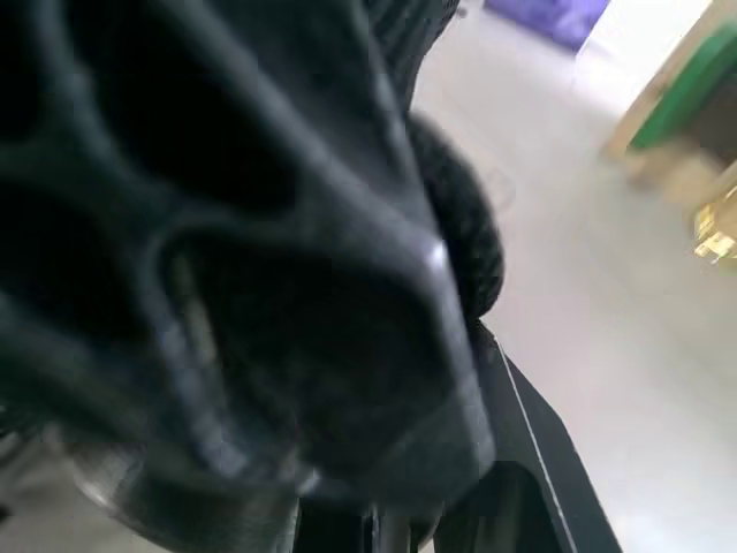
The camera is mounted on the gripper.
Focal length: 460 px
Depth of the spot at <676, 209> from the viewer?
about 26.0cm
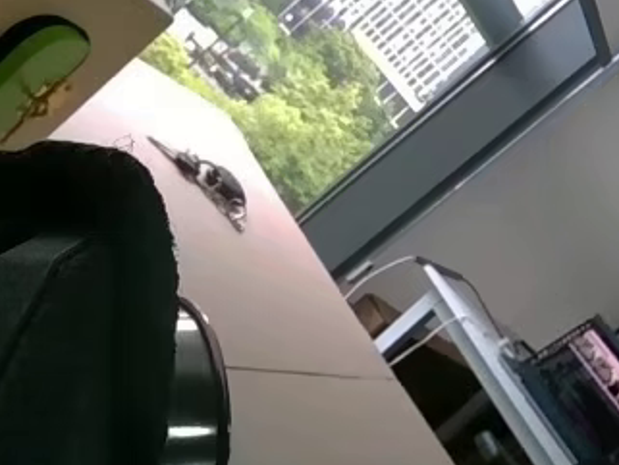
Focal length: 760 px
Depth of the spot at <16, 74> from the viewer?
about 34.9cm
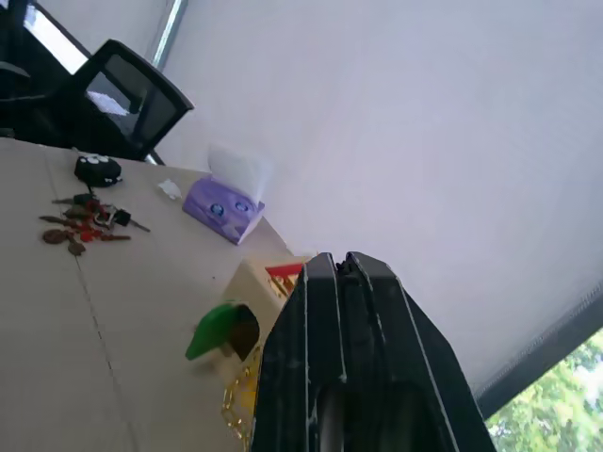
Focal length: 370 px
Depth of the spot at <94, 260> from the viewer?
about 44.5cm
